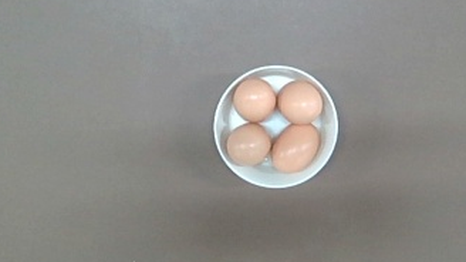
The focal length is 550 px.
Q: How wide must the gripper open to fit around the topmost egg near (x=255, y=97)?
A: 41 mm
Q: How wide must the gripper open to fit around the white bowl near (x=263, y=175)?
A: 121 mm
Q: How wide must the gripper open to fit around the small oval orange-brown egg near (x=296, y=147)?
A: 44 mm
